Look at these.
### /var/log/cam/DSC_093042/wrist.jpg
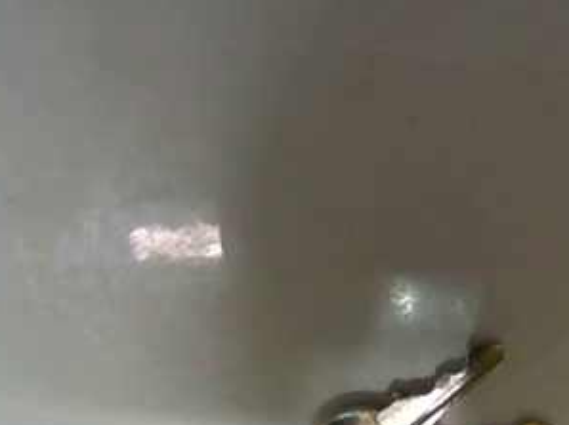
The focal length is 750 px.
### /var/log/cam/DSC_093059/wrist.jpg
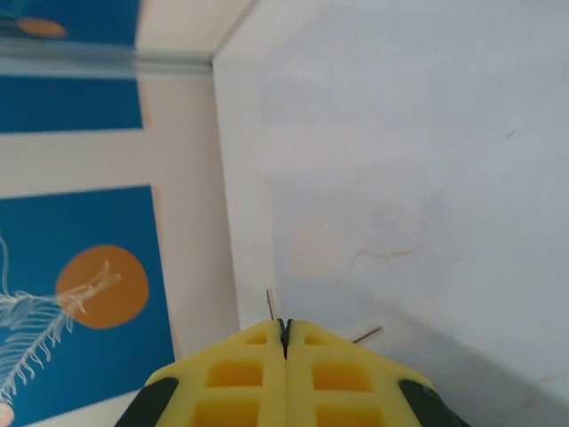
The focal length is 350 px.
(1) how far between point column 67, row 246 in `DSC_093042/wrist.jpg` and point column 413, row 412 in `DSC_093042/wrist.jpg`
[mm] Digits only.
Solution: 48
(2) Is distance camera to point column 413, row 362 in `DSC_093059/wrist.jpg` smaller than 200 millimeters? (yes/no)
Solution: No
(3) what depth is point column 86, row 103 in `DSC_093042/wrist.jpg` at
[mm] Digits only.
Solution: 85
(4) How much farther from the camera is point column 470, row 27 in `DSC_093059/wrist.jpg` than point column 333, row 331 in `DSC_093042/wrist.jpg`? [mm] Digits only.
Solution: 102
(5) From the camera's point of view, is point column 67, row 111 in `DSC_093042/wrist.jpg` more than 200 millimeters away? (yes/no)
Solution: No
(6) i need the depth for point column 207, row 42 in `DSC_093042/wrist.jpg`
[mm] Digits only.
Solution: 79
